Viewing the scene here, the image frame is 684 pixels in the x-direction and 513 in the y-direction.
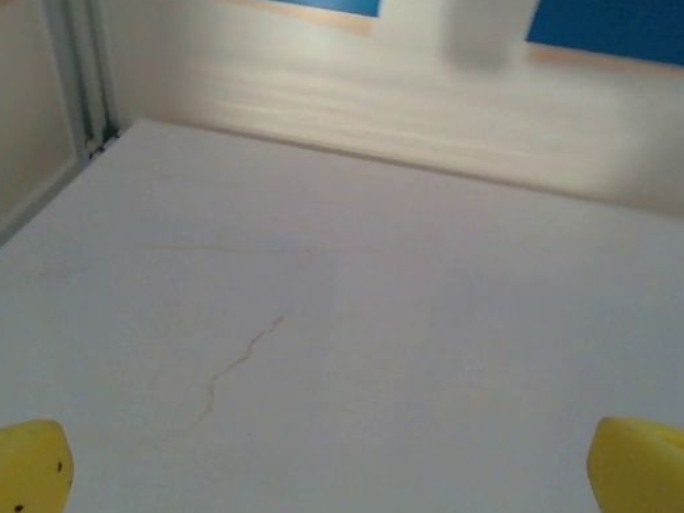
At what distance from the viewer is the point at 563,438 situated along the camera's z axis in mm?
293

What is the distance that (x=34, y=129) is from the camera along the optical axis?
0.45 metres

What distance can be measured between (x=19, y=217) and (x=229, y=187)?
0.575 feet

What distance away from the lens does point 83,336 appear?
30.3 cm

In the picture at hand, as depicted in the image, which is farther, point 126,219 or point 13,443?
point 126,219

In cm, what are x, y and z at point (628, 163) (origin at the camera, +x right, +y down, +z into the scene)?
(26.5, -8.6, 48.6)

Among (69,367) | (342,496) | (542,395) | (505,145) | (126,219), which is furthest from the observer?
(505,145)

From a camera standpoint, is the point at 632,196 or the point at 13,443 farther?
the point at 632,196

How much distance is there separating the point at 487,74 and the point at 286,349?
0.998 feet

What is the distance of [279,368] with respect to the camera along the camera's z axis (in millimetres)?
304

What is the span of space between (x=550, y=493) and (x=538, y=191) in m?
0.32

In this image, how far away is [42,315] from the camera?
31.0 centimetres

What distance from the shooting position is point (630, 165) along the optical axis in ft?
1.60

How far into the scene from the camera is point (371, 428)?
0.28 metres

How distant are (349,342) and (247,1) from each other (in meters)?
0.32

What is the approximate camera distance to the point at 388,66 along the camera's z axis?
464 mm

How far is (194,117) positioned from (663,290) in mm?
448

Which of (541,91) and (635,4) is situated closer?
(635,4)

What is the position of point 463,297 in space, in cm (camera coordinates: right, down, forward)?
(8.6, 2.9, 37.2)

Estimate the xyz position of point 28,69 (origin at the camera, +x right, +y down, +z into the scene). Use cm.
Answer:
(-26.7, -16.0, 42.5)

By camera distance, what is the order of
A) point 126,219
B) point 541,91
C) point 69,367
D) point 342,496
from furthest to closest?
point 541,91
point 126,219
point 69,367
point 342,496

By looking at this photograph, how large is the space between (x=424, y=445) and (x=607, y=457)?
0.658ft

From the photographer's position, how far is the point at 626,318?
0.38 metres
